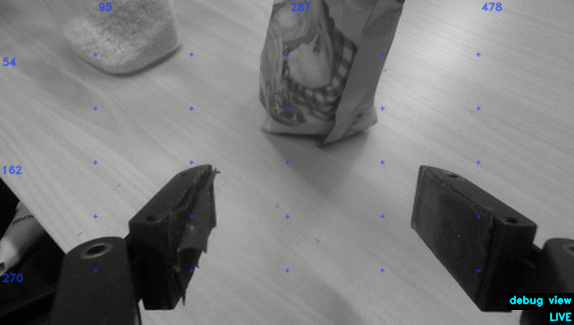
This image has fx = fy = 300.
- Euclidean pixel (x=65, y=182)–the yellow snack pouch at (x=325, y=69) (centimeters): 16
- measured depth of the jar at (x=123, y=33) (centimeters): 22
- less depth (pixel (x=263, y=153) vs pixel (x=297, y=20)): pixel (x=297, y=20)
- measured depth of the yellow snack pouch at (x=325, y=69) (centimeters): 14
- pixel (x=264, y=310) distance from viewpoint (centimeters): 13
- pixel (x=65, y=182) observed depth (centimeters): 17
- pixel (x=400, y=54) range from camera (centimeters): 27
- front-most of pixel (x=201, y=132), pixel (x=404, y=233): pixel (x=404, y=233)
